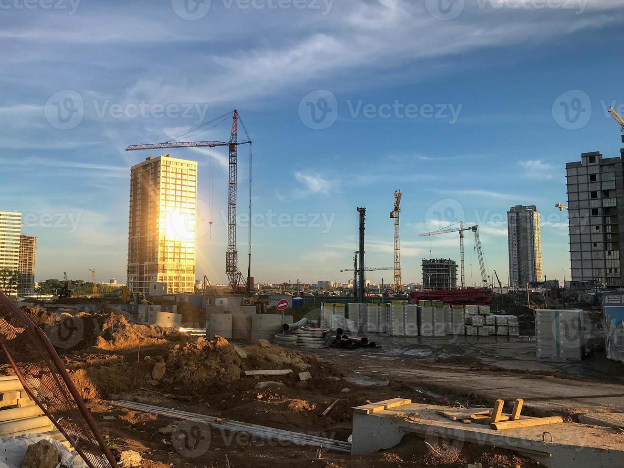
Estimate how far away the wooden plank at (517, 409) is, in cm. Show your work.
Endpoints: (520, 398), (514, 420)
Actual size ≈ 35.7 cm
Size in pixels = √((520 − 514)² + (420 − 398)²) = 23 px
Focal length ≈ 450 px
Distance = focal length × actual size ÷ size in pixels = 450 × 35.7 ÷ 23 = 698.5 cm
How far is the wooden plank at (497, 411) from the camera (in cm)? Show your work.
Endpoints: (499, 399), (495, 422)
Actual size ≈ 36.2 cm
Size in pixels = √((499 − 495)² + (422 − 399)²) = 23 px
Distance = focal length × actual size ÷ size in pixels = 450 × 36.2 ÷ 23 = 708.3 cm
